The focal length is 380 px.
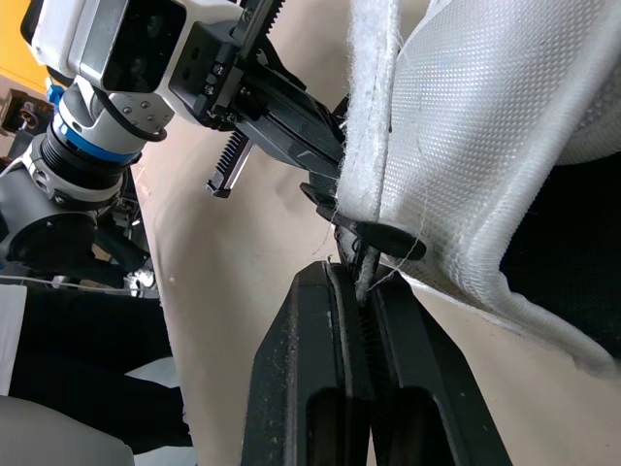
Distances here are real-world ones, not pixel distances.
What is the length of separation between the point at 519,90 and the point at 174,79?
0.148m

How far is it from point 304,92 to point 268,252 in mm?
107

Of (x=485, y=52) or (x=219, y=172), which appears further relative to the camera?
(x=219, y=172)

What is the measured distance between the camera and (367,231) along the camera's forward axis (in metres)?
0.071

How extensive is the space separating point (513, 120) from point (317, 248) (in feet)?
0.462

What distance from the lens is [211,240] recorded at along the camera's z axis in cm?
29.2

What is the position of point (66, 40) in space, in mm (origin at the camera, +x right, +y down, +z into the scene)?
(-88, -70, 136)

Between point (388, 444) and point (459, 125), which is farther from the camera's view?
point (459, 125)

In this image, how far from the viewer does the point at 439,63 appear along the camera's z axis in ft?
0.329

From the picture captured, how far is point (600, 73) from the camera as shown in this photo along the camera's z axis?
6.3cm

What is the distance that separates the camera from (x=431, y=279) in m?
0.077

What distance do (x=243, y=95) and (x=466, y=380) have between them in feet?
0.489

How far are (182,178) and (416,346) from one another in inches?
13.72

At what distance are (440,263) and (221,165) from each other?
16.9 cm

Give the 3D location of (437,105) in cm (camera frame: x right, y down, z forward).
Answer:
(3.1, -3.1, 9.2)

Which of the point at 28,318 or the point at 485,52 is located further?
the point at 28,318

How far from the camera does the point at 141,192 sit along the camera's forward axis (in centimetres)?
45.6

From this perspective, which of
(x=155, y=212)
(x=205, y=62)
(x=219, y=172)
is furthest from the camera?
(x=155, y=212)

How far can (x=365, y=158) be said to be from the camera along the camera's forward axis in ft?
0.246

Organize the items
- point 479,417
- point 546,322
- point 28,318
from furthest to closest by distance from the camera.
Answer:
1. point 28,318
2. point 546,322
3. point 479,417

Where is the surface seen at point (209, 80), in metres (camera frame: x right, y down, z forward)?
(-0.044, -0.066, 0.164)

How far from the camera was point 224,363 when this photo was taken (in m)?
0.229

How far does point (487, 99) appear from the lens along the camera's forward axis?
0.079m
